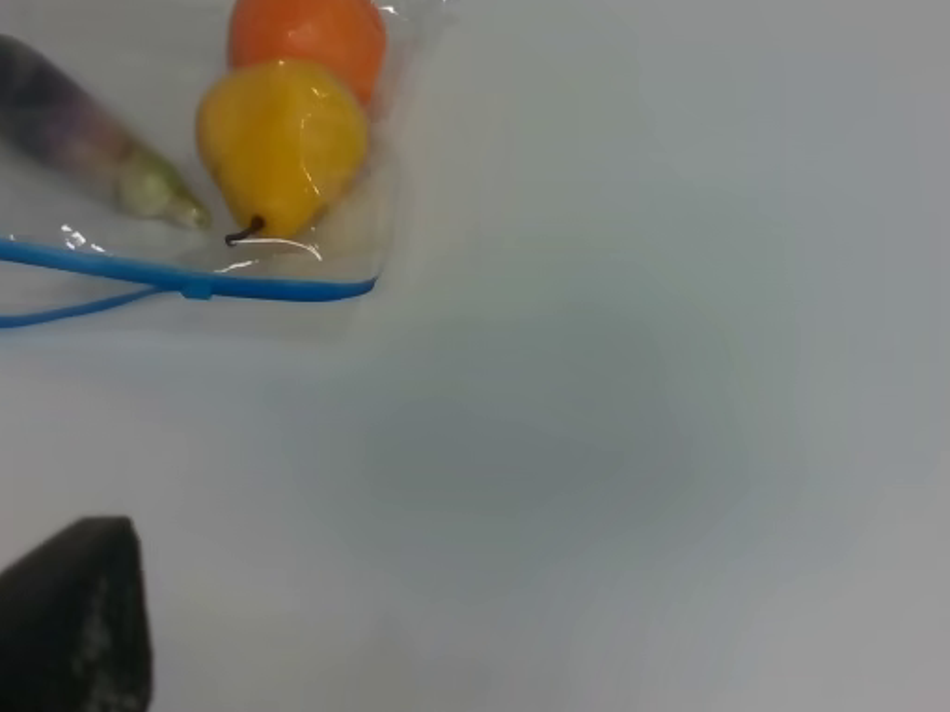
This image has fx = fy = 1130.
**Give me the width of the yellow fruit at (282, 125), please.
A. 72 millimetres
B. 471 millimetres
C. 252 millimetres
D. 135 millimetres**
A.

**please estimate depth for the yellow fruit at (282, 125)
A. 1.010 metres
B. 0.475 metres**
B.

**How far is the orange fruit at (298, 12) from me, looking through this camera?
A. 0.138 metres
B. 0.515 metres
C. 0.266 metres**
B.

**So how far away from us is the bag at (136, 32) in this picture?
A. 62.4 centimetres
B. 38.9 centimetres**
A.

